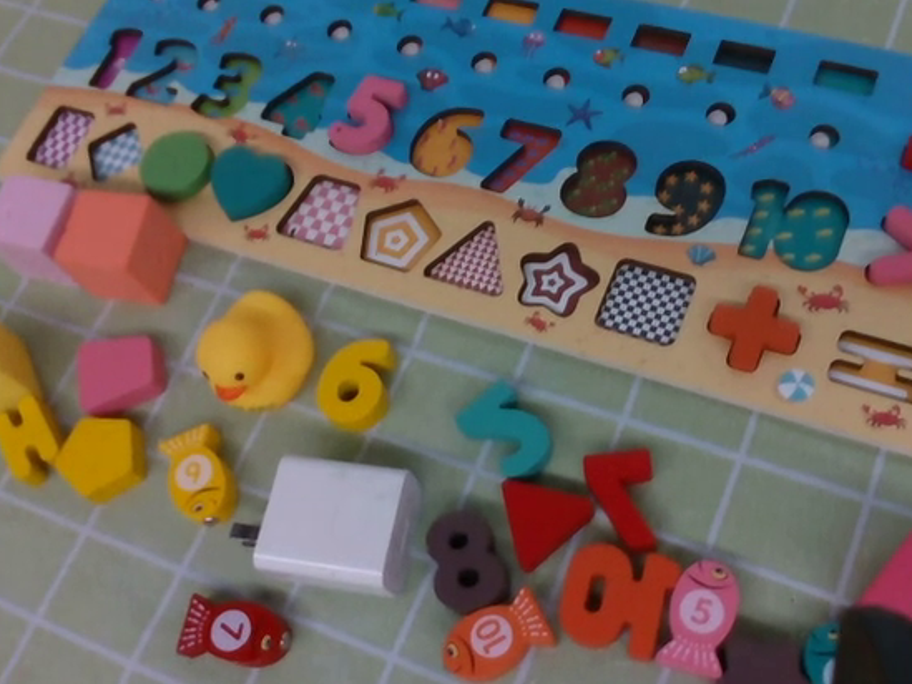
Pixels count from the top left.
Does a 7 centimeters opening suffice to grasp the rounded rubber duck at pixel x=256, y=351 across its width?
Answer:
yes
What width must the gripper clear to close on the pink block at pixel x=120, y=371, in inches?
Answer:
1.5 inches
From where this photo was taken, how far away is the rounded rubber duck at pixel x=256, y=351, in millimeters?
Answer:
417 millimeters
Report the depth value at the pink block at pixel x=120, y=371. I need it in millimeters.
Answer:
449 millimeters
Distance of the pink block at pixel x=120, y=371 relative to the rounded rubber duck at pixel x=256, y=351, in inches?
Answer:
3.0 inches
